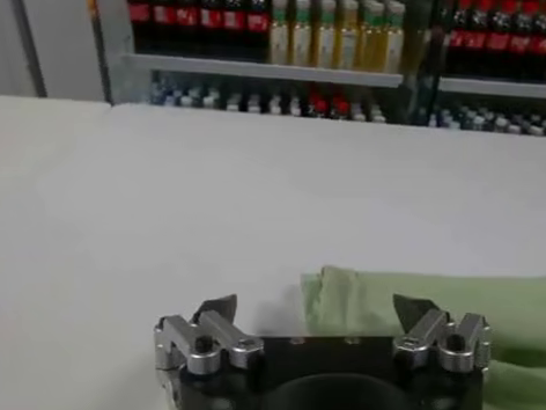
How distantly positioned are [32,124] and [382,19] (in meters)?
1.053

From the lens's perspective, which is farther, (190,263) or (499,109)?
(499,109)

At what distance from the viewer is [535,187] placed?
0.446 m

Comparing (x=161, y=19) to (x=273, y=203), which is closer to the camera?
(x=273, y=203)

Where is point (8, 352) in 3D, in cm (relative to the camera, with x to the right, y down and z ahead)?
(-16.5, 9.2, 24.5)

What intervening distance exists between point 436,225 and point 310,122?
0.889 ft

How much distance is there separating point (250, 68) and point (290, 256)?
1010 millimetres

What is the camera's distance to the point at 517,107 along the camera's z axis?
1467 millimetres

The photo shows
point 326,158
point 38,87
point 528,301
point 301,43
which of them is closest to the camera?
point 528,301

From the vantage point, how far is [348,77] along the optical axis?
1217 millimetres

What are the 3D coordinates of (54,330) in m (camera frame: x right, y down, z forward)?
(-0.145, 0.084, 0.260)

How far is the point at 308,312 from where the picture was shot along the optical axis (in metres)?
0.274

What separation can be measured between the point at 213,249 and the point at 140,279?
2.51 inches

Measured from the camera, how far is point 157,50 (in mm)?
1236

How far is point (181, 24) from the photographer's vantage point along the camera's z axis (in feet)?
3.903

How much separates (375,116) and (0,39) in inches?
69.20

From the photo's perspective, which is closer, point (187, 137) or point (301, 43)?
point (187, 137)

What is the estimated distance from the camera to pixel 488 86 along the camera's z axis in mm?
1199

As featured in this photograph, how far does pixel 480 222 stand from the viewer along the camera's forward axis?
0.379m

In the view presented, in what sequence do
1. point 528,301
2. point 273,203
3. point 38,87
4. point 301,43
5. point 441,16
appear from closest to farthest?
point 528,301 → point 273,203 → point 441,16 → point 301,43 → point 38,87

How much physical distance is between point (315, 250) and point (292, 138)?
0.230 m

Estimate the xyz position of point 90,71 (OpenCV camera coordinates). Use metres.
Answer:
(-0.871, -0.640, 1.881)

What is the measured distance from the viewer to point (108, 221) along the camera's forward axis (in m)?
0.358
